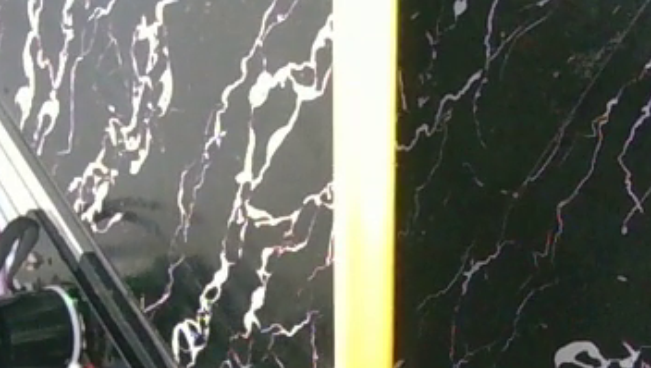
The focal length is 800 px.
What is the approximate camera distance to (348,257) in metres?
0.084

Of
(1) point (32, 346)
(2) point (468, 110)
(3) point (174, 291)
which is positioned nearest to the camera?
(2) point (468, 110)

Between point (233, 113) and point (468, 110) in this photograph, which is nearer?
point (468, 110)

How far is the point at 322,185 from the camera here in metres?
0.398

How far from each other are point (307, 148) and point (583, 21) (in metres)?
0.157

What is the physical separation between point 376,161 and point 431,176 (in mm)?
268

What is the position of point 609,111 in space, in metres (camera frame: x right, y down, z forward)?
(0.102, -0.026, 0.286)

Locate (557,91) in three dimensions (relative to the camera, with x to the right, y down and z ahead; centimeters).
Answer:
(8.7, -3.4, 30.2)

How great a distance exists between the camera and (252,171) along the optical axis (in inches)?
17.18

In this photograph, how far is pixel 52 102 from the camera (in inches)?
23.59

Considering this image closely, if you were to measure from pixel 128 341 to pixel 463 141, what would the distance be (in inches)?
12.24

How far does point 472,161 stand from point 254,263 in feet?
0.515

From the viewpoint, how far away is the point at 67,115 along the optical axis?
585 mm

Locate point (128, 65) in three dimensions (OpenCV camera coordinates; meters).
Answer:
(-0.121, -0.072, 0.520)

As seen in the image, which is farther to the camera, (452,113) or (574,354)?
(452,113)

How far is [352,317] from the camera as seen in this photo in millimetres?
85

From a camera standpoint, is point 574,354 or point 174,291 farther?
point 174,291

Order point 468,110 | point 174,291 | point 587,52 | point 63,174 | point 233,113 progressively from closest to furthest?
1. point 587,52
2. point 468,110
3. point 233,113
4. point 174,291
5. point 63,174

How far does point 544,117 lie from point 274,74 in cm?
16.0

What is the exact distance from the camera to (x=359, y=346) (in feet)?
0.278

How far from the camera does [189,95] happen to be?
47.6 cm

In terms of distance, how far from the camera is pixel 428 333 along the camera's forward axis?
35.2cm

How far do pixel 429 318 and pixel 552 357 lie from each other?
6.3 centimetres
